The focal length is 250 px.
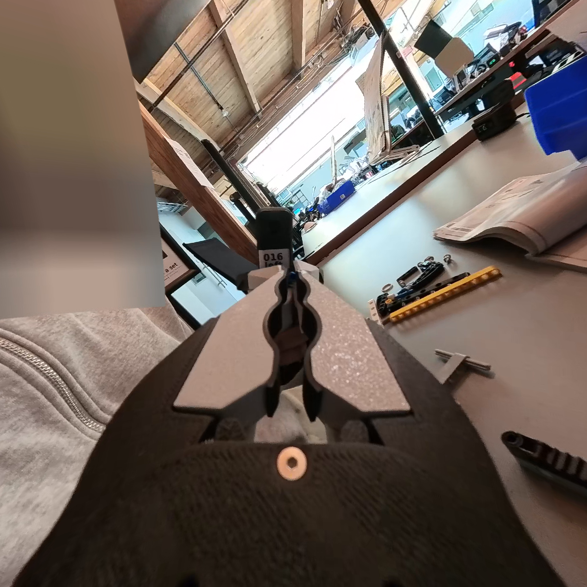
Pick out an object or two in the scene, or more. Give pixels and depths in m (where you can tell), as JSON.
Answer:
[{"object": "yellow beam", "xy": [444, 293], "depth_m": 0.238}, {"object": "blue pin", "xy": [291, 275]}, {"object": "black beam", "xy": [546, 460], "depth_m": 0.098}]

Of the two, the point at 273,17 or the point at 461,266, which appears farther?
the point at 273,17

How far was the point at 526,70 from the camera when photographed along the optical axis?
96.90 inches

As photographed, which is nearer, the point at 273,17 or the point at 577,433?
the point at 577,433

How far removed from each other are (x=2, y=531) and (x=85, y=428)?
0.055 m

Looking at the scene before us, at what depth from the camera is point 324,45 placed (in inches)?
195.25

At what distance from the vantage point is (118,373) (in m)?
0.203

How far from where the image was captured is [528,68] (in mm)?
2479

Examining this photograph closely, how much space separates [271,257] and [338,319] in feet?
0.745

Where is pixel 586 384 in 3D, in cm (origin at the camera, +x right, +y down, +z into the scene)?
(14.3, 4.4, 12.0)

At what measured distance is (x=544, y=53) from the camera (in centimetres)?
214.3

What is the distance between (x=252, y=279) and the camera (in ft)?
0.651

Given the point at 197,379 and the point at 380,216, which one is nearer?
the point at 197,379

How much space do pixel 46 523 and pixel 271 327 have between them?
138 millimetres

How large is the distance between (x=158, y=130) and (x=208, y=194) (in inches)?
20.42

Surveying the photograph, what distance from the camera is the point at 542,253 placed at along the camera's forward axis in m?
0.198

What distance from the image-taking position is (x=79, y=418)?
6.19 inches

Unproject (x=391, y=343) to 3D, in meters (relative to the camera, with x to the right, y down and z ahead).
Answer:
(0.033, 0.017, 0.084)
